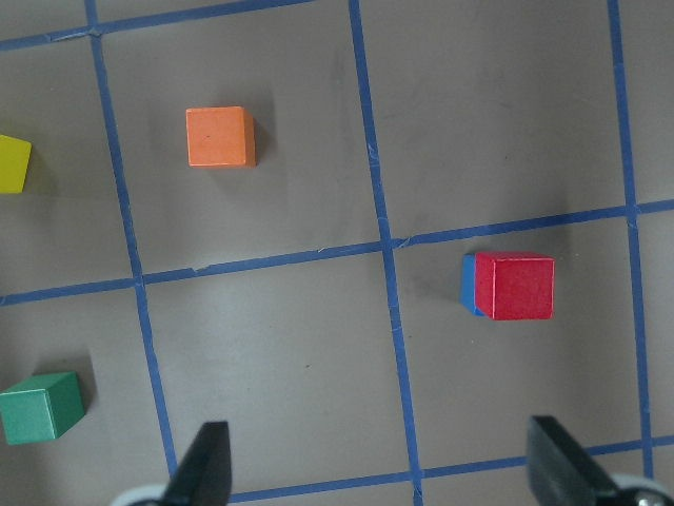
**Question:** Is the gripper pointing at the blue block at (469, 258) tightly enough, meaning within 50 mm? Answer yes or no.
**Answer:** No

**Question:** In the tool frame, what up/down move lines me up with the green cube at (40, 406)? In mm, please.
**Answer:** 112 mm down

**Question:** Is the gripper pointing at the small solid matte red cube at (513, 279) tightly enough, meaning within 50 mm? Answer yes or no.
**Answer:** No

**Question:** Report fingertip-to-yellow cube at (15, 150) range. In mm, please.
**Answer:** Approx. 441 mm

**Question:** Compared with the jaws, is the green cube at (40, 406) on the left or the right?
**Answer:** Left

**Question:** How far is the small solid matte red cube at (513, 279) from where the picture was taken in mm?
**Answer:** Approx. 384 mm

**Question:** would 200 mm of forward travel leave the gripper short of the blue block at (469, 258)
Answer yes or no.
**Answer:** Yes

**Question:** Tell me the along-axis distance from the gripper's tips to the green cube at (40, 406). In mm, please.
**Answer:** Approx. 271 mm

